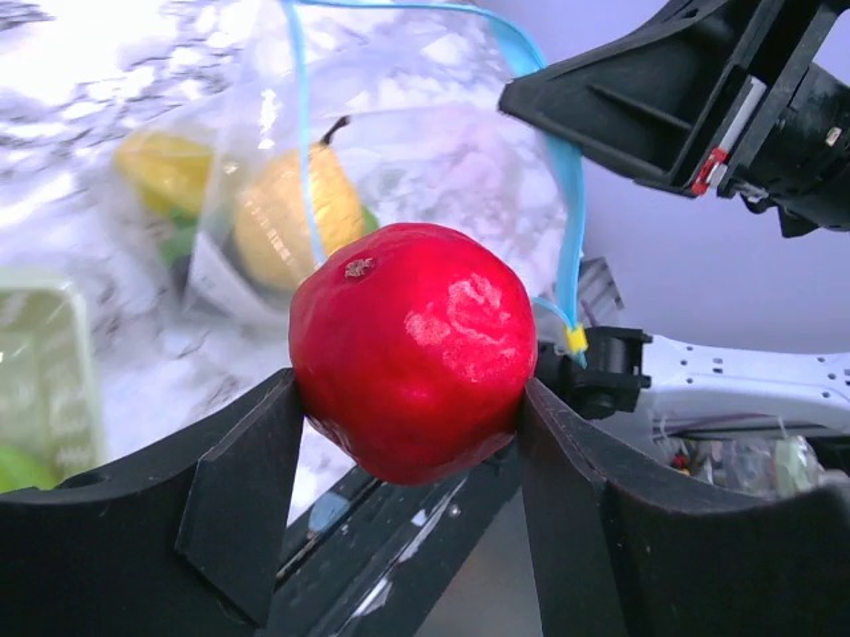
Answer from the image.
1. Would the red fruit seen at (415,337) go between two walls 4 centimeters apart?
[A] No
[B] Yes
A
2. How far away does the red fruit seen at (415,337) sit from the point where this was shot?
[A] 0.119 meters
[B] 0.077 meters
A
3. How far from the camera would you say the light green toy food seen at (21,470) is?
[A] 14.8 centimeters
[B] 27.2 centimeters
B
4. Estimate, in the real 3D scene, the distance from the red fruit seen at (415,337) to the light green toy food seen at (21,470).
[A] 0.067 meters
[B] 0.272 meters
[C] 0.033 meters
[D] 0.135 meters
B
